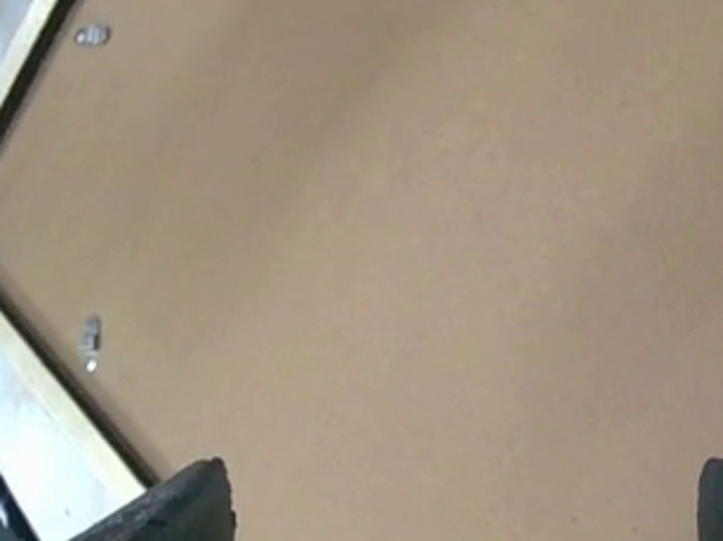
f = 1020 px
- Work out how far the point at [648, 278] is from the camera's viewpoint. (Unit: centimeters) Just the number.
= 32.0
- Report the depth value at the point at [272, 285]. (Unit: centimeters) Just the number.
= 41.1
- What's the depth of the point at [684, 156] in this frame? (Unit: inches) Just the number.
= 12.5
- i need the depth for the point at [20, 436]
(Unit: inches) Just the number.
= 19.1
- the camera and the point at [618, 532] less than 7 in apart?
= No
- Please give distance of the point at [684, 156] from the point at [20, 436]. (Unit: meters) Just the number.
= 0.328
